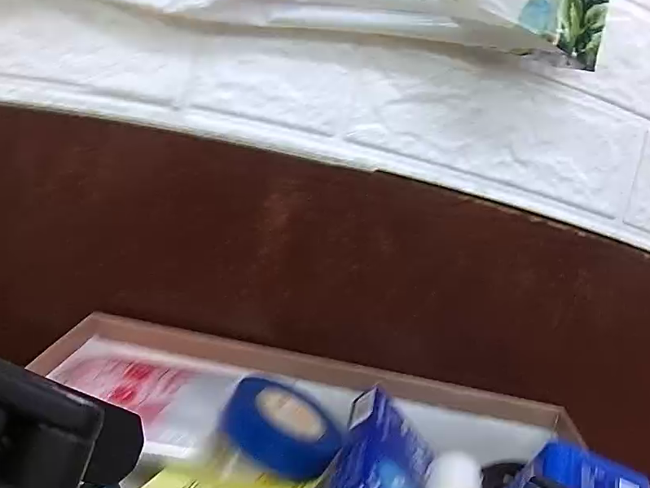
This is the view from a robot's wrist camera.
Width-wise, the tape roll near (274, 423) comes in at 5 cm.
